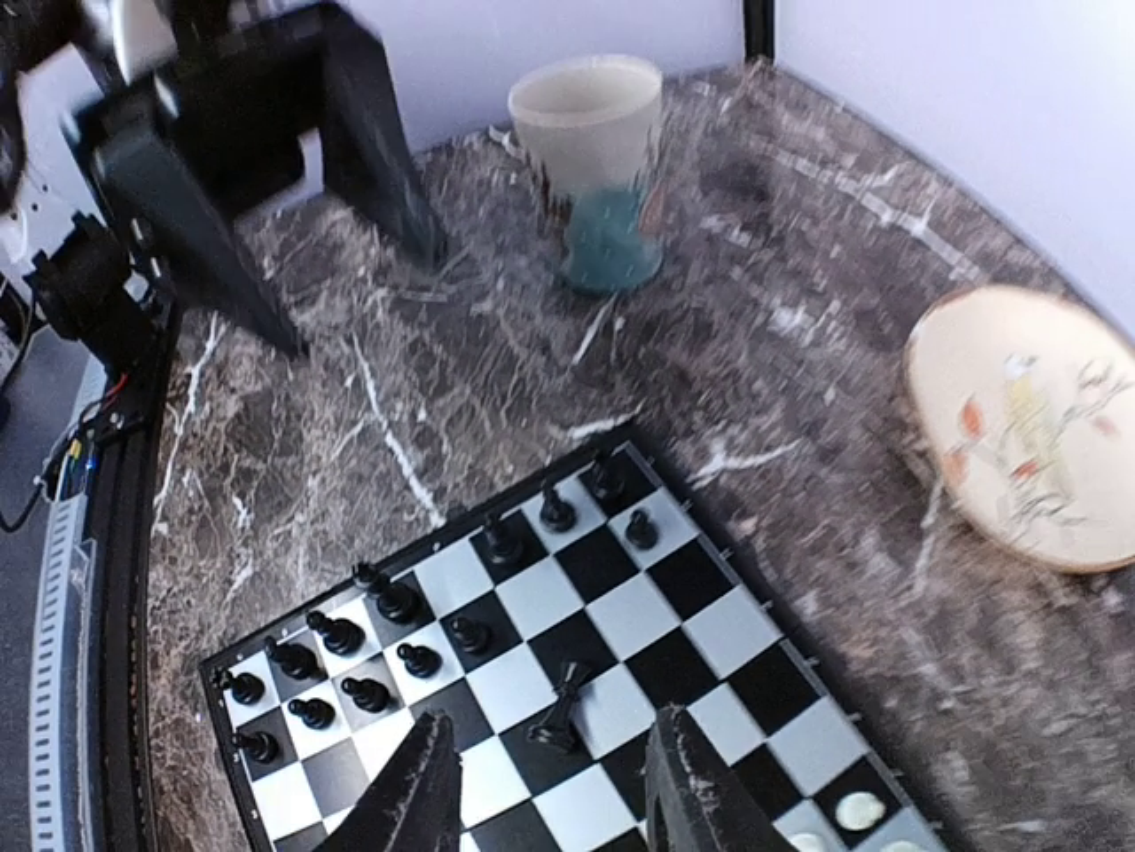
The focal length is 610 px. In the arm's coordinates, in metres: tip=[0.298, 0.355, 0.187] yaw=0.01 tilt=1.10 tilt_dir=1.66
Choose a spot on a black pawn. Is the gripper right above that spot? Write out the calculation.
Black pawn: pixel (344, 638)
Where the gripper would land: (614, 785)
Error right in the picture ≈ -0.125 m
Error up in the picture ≈ 0.066 m
Picture right, in the arm's axes = (cos(yaw), sin(yaw)) = (cos(0.01), sin(0.01)) = (1.000, 0.010)
Picture up, in the arm's axes = (-sin(yaw), cos(yaw)) = (-0.010, 1.000)
Move = error right × picture right + error up × picture up = -0.125 × (1.000, 0.010) + 0.066 × (-0.010, 1.000) = (-0.126, 0.065) m
New position = tip + move = (0.298, 0.355) + (-0.126, 0.065) = (0.172, 0.420) m
Length of the move = √((-0.126)² + 0.065²) = 0.142 m
Lined up (within 0.02 m)? 0.142 ≥ 0.02, so no
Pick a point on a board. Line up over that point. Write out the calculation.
Board: pixel (667, 629)
Where the gripper would land: (614, 785)
Error right in the picture ≈ 0.027 m
Error up in the picture ≈ 0.068 m
Picture right, in the arm's axes = (cos(yaw), sin(yaw)) = (cos(0.01), sin(0.01)) = (1.000, 0.010)
Picture up, in the arm's axes = (-sin(yaw), cos(yaw)) = (-0.010, 1.000)
Move = error right × picture right + error up × picture up = 0.027 × (1.000, 0.010) + 0.068 × (-0.010, 1.000) = (0.026, 0.068) m
New position = tip + move = (0.298, 0.355) + (0.026, 0.068) = (0.324, 0.423) m
Length of the move = √(0.026² + 0.068²) = 0.073 m
Lined up to begin with (within 0.02 m)? 0.073 ≥ 0.02, so no
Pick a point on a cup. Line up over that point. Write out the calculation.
Cup: pixel (609, 160)
Where the gripper would land: (614, 785)
Error right in the picture ≈ 0.023 m
Error up in the picture ≈ 0.294 m
Picture right, in the arm's axes = (cos(yaw), sin(yaw)) = (cos(0.01), sin(0.01)) = (1.000, 0.010)
Picture up, in the arm's axes = (-sin(yaw), cos(yaw)) = (-0.010, 1.000)
Move = error right × picture right + error up × picture up = 0.023 × (1.000, 0.010) + 0.294 × (-0.010, 1.000) = (0.020, 0.294) m
New position = tip + move = (0.298, 0.355) + (0.020, 0.294) = (0.318, 0.649) m
Length of the move = √(0.020² + 0.294²) = 0.295 m
Lined up to begin with (within 0.02 m)? 0.295 ≥ 0.02, so no
